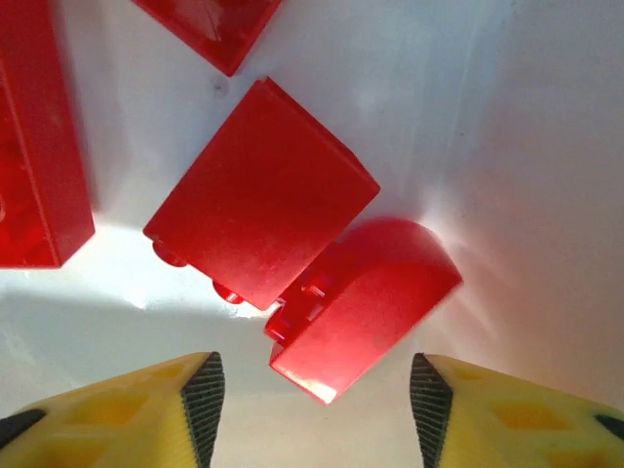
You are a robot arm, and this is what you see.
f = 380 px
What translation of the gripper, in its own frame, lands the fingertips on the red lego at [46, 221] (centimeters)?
left: 6.4 cm, up: 3.5 cm, forward: 1.2 cm
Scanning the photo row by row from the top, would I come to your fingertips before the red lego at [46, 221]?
no
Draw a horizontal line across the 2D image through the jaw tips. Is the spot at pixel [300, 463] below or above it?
below
